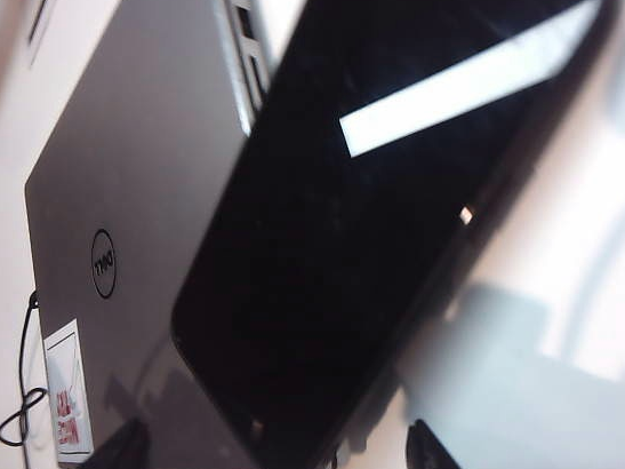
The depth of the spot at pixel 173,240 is 23.4 centimetres.
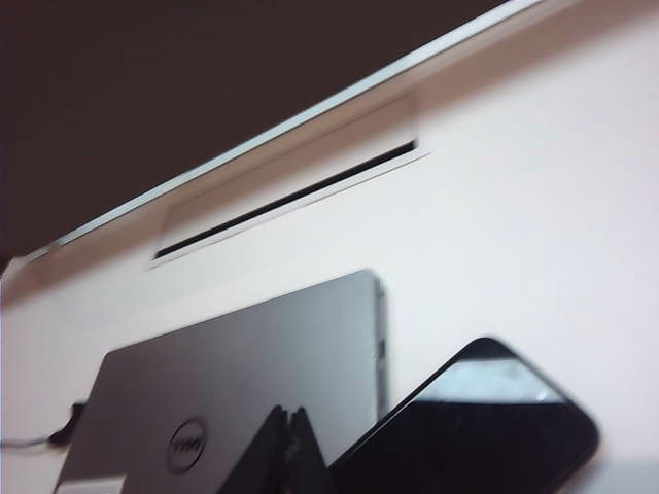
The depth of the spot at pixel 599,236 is 29.2 centimetres.
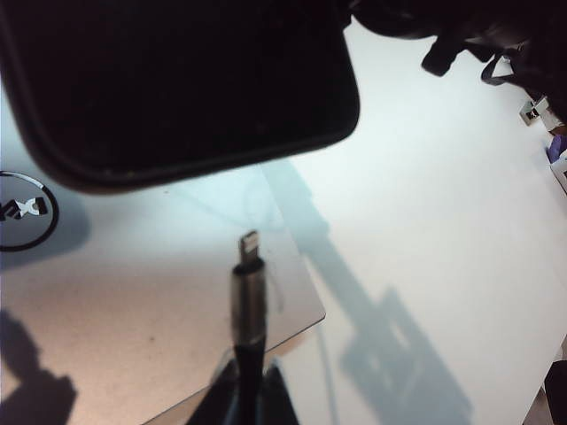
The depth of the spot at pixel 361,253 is 36.2 centimetres.
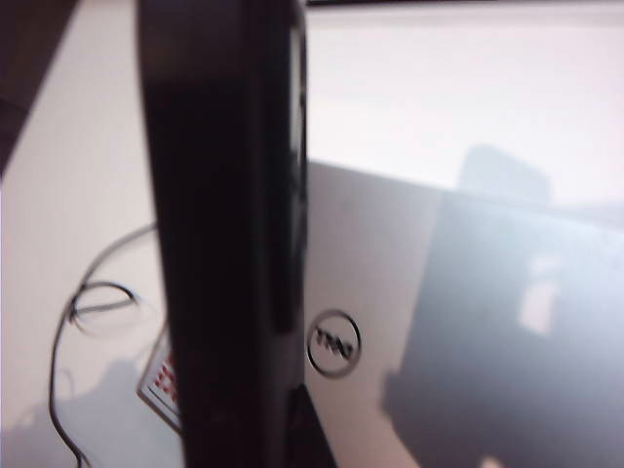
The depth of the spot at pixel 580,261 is 22.1 centimetres.
